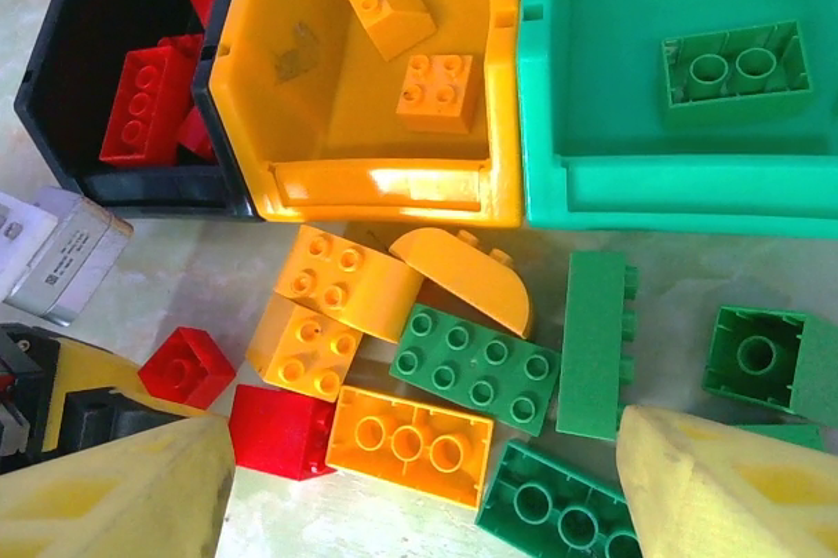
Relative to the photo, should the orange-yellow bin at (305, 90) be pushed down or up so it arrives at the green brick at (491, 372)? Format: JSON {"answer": "down"}
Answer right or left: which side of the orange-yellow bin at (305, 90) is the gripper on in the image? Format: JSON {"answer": "right"}
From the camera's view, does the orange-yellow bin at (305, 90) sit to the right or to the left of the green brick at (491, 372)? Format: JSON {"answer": "left"}
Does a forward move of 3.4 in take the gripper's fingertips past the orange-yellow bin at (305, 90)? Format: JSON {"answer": false}
